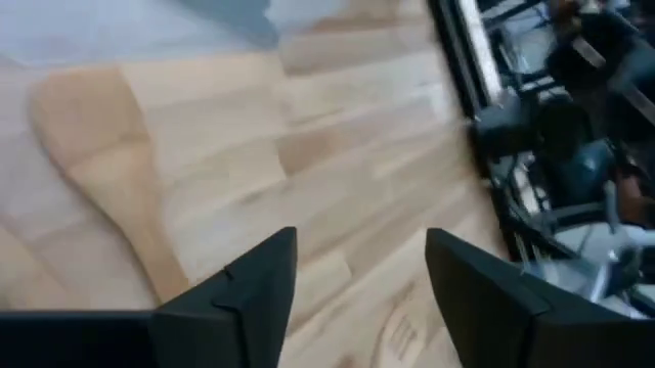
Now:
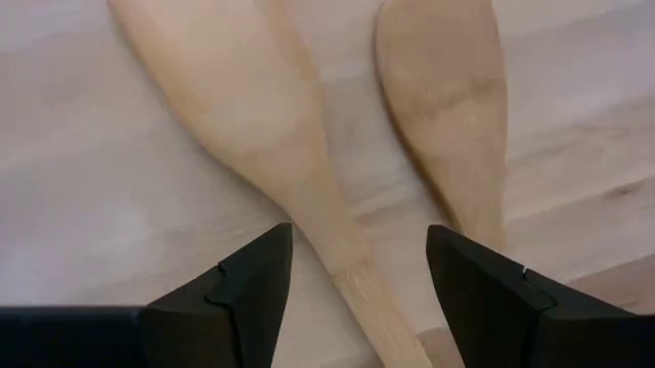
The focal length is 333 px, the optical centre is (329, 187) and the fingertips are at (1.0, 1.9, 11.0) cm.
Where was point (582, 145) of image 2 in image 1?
[213, 171]
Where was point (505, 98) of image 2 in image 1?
[150, 145]
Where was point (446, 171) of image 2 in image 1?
[109, 197]
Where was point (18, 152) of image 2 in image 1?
out of view
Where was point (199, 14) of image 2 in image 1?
out of view
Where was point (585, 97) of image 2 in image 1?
[210, 142]
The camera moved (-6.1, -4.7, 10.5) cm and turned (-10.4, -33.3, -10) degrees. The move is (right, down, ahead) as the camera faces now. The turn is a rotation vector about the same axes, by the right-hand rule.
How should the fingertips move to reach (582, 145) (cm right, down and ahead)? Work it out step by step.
Same point in image 1: (213, 171)
Lens distortion: small
Without the rotation = (213, 171) rotated by (10.4, 33.3, 10) degrees = (422, 106)
Disparity in x = 422 - 582 = -160 px
Pixels from centre = 422 - 329 = 93 px
Depth = (focal length × move right - pixels from centre × move ahead) / disparity = (333 × (-6.1) - 93 × 10.5) / (-160) = (-2031.3 - 976.5) / (-160) = -3007.8 / (-160) = 18.8 cm
Right of the camera ≈ 14.5 cm
Down from the camera ≈ -2.4 cm
From the fingertips = (right, down, depth) - fingertips = (14.5, -2.4, 18.8) - (1.0, 1.9, 11.0) = (13.5, -4.3, 7.8) cm
Between the fingers? no
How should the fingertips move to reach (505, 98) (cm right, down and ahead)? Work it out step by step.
Same point in image 1: (150, 145)
Lens distortion: small
Without the rotation = (150, 145) rotated by (10.4, 33.3, 10) degrees = (369, 76)
Disparity in x = 369 - 505 = -136 px
Pixels from centre = 369 - 329 = 40 px
Depth = (focal length × move right - pixels from centre × move ahead) / disparity = (333 × (-6.1) - 40 × 10.5) / (-136) = (-2031.3 - 420) / (-136) = -2451.3 / (-136) = 18.0 cm
Right of the camera = (x - centre x) × depth / focal length = (505 - 329) × 18.0 / 333 = 9.5 cm
Down from the camera = (y - centre y) × depth / focal length = (98 - 187) × 18.0 / 333 = -4.8 cm
From the fingertips = (right, down, depth) - fingertips = (9.5, -4.8, 18.0) - (1.0, 1.9, 11.0) = (8.5, -6.7, 7.0) cm
Between the fingers? no
